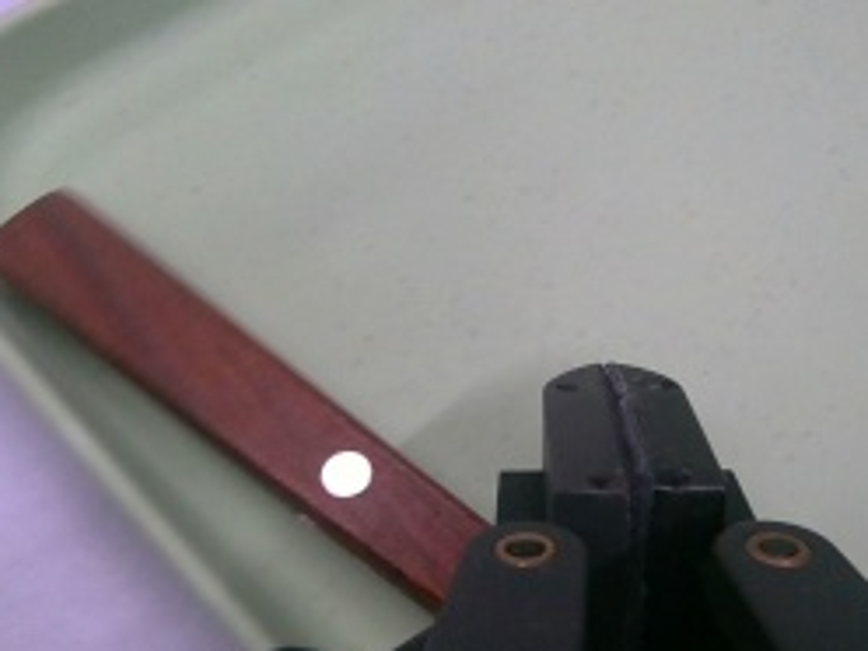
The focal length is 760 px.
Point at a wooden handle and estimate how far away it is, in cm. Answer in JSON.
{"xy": [57, 253], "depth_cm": 10.4}
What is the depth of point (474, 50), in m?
0.140
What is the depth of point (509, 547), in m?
0.076
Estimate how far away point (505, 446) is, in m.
0.115
